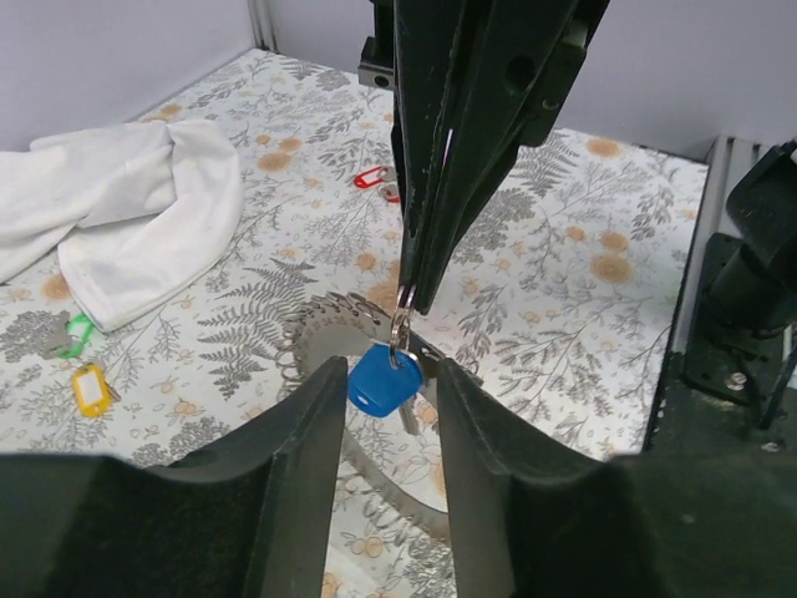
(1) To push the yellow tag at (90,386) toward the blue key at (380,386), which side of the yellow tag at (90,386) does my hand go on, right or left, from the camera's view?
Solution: left
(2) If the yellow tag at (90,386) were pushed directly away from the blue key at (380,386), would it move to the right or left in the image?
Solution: left
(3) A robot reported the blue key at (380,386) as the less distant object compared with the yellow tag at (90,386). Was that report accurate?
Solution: yes
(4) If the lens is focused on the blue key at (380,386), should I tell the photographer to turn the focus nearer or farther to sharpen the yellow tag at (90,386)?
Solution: farther
